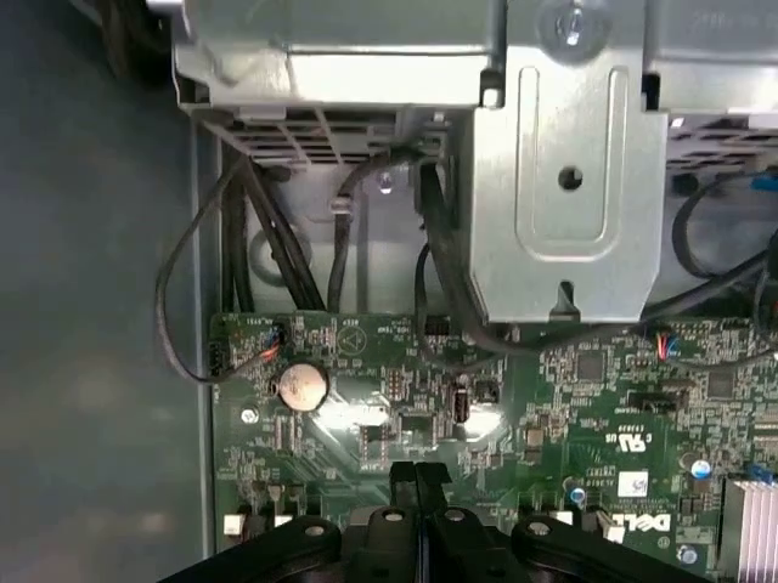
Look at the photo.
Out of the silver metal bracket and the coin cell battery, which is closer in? the silver metal bracket
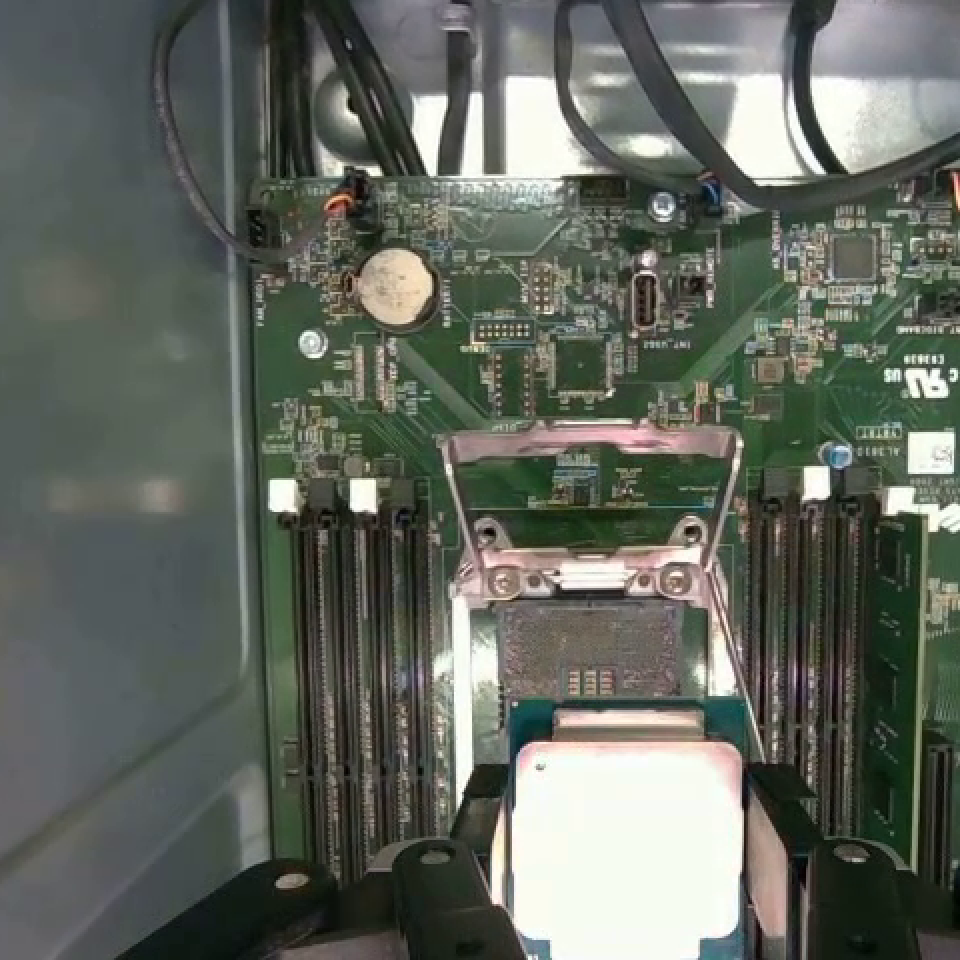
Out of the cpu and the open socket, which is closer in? the cpu
